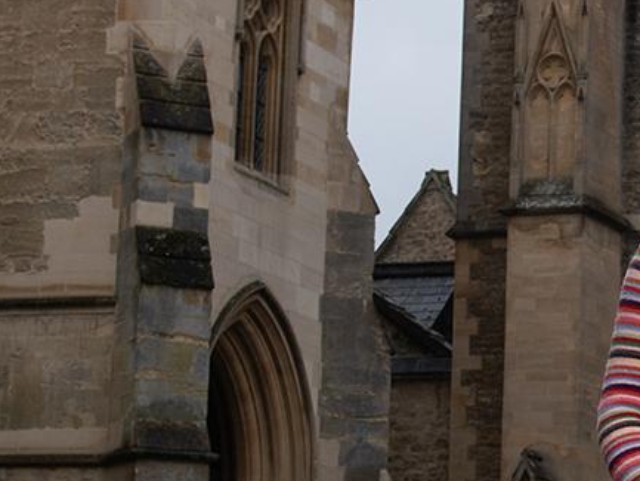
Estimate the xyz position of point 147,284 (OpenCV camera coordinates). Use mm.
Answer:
(-1118, 294, 18233)

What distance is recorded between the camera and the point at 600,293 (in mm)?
22840

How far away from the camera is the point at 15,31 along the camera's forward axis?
19.3 metres

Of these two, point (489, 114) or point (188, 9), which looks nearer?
point (188, 9)

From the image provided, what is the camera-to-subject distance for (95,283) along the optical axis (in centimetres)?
1864

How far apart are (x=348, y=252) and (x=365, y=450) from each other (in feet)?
5.08

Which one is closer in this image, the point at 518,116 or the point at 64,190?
the point at 64,190

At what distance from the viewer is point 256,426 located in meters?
20.3

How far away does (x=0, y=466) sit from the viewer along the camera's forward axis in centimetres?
1860

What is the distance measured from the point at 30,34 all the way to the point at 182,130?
1.39 m

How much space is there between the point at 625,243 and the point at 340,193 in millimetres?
3337

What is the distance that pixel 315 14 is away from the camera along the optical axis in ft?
68.6

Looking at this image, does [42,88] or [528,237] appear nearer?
[42,88]

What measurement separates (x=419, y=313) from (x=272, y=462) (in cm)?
1147

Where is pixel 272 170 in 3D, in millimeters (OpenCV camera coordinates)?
(-339, -512, 20395)

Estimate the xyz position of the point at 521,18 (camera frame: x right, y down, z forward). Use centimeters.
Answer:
(169, -188, 2300)

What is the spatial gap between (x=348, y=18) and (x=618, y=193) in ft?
10.7

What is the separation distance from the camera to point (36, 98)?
752 inches

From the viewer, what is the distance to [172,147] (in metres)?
18.6

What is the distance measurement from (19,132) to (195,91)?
4.16ft

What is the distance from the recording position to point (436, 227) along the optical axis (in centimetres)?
3581
